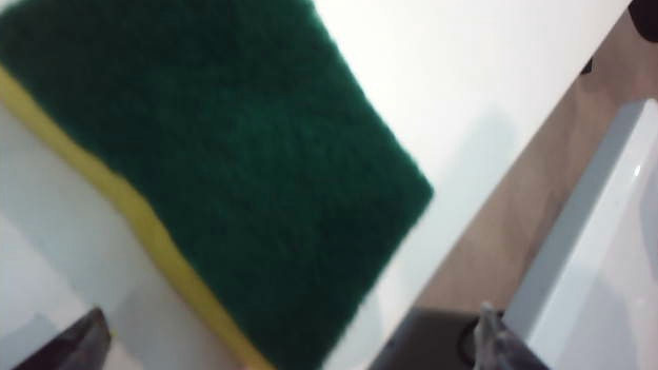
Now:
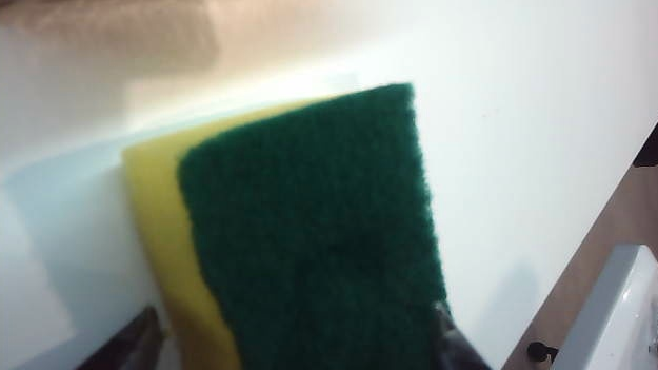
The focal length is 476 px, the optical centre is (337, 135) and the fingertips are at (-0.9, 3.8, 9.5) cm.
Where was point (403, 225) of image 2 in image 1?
[294, 39]
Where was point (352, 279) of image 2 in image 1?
[257, 105]
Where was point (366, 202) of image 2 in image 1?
[237, 26]
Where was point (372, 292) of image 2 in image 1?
[285, 111]
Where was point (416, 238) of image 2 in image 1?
[314, 47]
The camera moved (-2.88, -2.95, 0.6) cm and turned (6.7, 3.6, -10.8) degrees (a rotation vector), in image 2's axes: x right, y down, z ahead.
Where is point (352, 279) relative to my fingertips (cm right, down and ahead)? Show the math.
In image 1: (257, 105)
Lens distortion: small
Corrected for the turn = (257, 105) rotated by (-6.7, -3.6, 10.8) degrees = (228, 143)
Disparity in y = 143 - 279 = -136 px
Pixels from centre = 143 - 135 = 8 px
Depth = (focal length · move down - pixels from centre · move ahead) / disparity = (476 · (-2.95) - 8 · 0.6) / (-136) = (-1404.2 - 4.8) / (-136) = -1409 / (-136) = 10.4 cm
Right of the camera = (x - centre x) · depth / focal length = (352 - 337) · 10.4 / 476 = 0.3 cm
Down from the camera = (y - centre y) · depth / focal length = (279 - 135) · 10.4 / 476 = 3.1 cm
From the fingertips = (right, down, depth) - fingertips = (0.3, 3.1, 10.4) - (-0.9, 3.8, 9.5) = (1.2, -0.7, 0.9) cm
Between the fingers? maybe
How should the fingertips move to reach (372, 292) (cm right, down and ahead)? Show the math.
In image 1: (285, 111)
Lens distortion: small
Corrected for the turn = (285, 111) rotated by (-6.7, -3.6, 10.8) degrees = (255, 154)
Disparity in y = 154 - 292 = -138 px
Pixels from centre = 154 - 135 = 19 px
Depth = (focal length · move down - pixels from centre · move ahead) / disparity = (476 · (-2.95) - 19 · 0.6) / (-138) = (-1404.2 - 11.4) / (-138) = -1415.6 / (-138) = 10.3 cm
Right of the camera = (x - centre x) · depth / focal length = (372 - 337) · 10.3 / 476 = 0.8 cm
Down from the camera = (y - centre y) · depth / focal length = (292 - 135) · 10.3 / 476 = 3.4 cm
From the fingertips = (right, down, depth) - fingertips = (0.8, 3.4, 10.3) - (-0.9, 3.8, 9.5) = (1.7, -0.4, 0.8) cm
Between the fingers? maybe
